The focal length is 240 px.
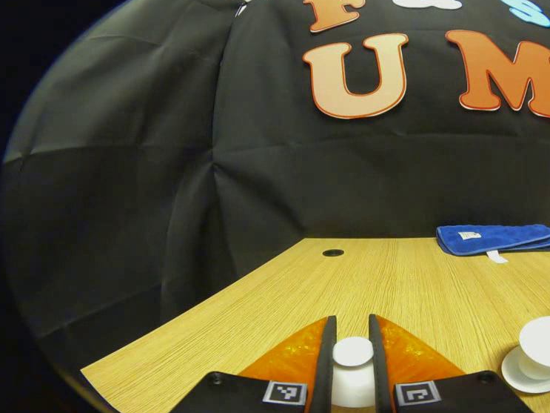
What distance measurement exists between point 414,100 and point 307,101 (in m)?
0.30

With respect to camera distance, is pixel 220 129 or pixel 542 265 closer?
pixel 542 265

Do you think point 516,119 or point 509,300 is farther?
point 516,119

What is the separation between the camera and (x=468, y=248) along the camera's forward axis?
15.37 inches

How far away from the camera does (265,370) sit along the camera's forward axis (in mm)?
86

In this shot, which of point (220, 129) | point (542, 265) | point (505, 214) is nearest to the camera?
point (542, 265)

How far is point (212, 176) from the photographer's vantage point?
682 mm

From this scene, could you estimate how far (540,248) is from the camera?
0.26 meters

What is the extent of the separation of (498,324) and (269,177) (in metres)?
0.66

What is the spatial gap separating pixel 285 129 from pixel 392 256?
500 millimetres

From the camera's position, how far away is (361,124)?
0.57 meters

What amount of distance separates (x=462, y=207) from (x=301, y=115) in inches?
21.28

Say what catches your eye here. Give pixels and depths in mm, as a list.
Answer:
- folded blue towel (501, 238): 357 mm
- white teacup lid (353, 383): 72 mm
- wooden table (394, 281): 359 mm

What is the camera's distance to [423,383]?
0.167ft

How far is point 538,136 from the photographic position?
29.5 cm

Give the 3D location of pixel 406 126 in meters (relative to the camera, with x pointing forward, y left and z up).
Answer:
(0.507, -0.320, 0.243)

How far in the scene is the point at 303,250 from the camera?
0.62m

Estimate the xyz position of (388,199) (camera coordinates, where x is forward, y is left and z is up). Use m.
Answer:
(0.575, -0.300, 0.023)
